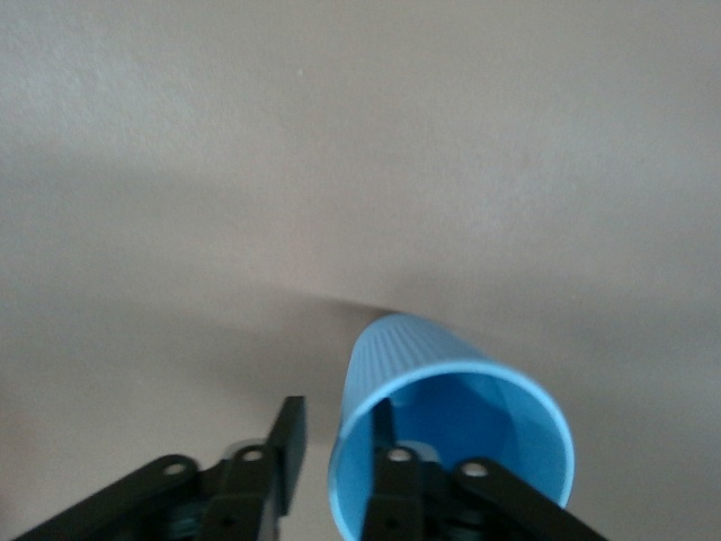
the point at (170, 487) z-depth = 106 mm.
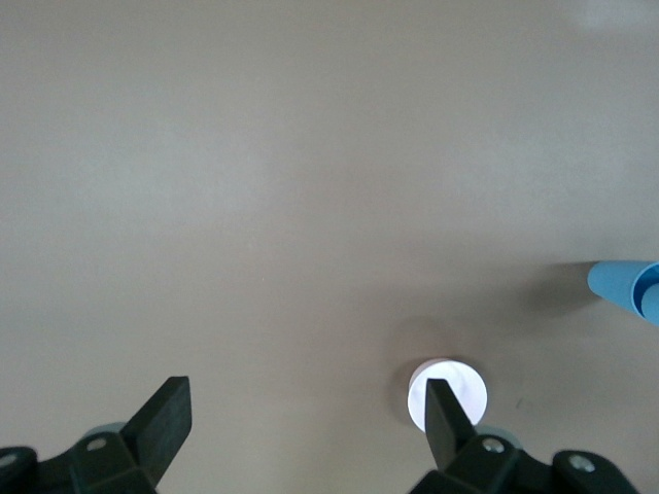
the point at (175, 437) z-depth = 140 mm.
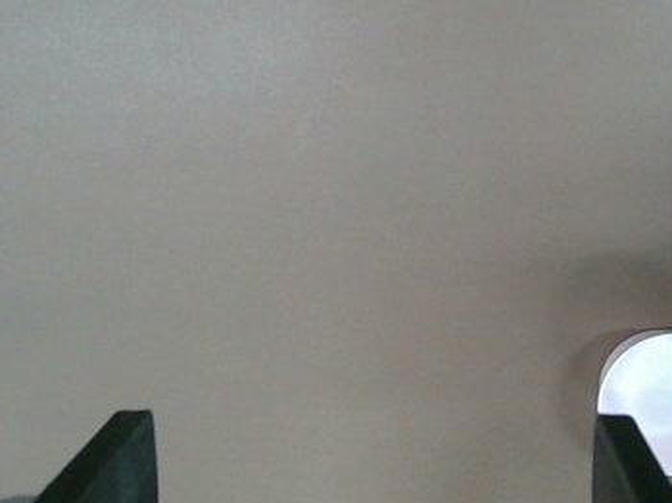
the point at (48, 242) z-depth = 663 mm.
